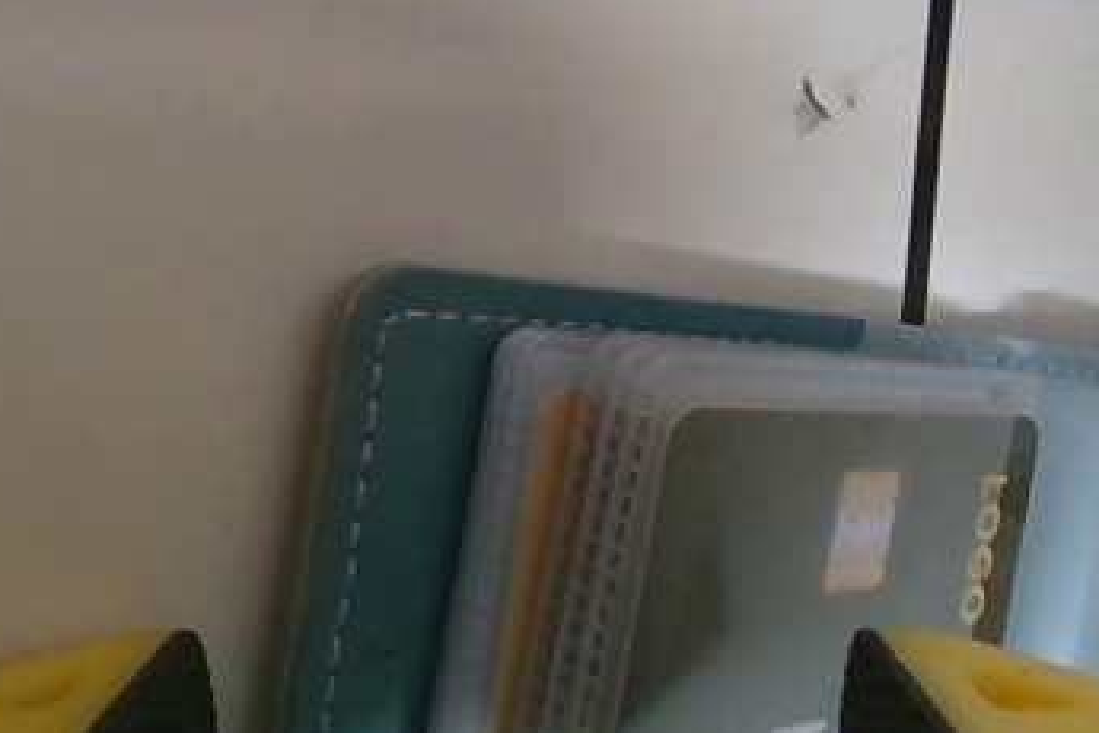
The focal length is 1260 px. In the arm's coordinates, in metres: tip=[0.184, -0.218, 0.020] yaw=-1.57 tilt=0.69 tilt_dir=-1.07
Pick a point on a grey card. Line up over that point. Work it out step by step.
Grey card: pixel (817, 648)
Spot straight below the gripper: (523, 681)
Error right in the picture ≈ 0.028 m
Error up in the picture ≈ -0.004 m
Picture right, in the arm's axes = (cos(yaw), sin(yaw)) = (cos(-1.57), sin(-1.57)) = (0.001, -1.000)
Picture up, in the arm's axes = (-sin(yaw), cos(yaw)) = (1.000, 0.001)
Move = error right × picture right + error up × picture up = 0.028 × (0.001, -1.000) + (-0.004) × (1.000, 0.001) = (-0.004, -0.028) m
New position = tip + move = (0.184, -0.218) + (-0.004, -0.028) = (0.180, -0.246) m
Distance to move = √((-0.004)² + (-0.028)²) = 0.028 m
Lined up to begin with (within 0.02 m)? 0.028 ≥ 0.02, so no
